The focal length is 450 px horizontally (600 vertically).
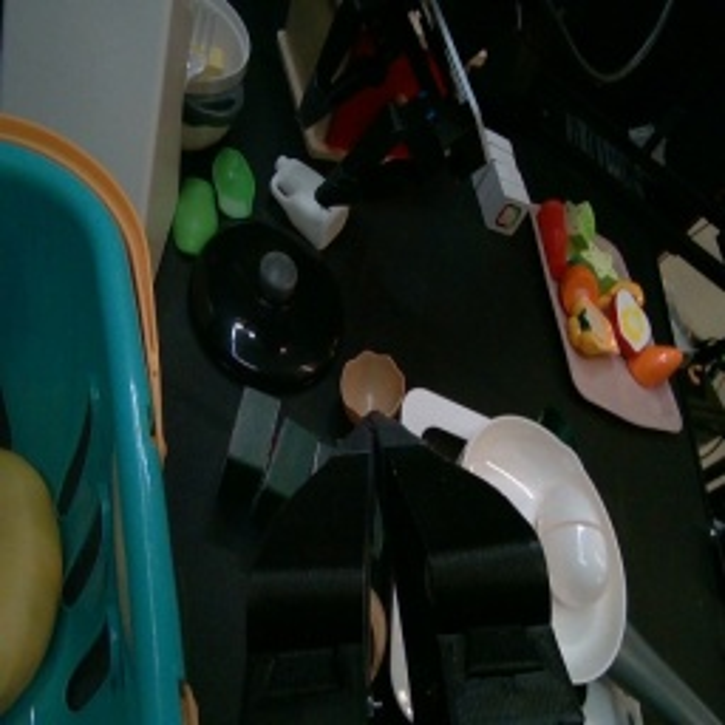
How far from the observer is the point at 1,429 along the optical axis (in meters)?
0.25

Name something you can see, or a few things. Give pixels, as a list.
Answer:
- small brown bowl [369,383]
- white spoon [539,497]
- lid [270,304]
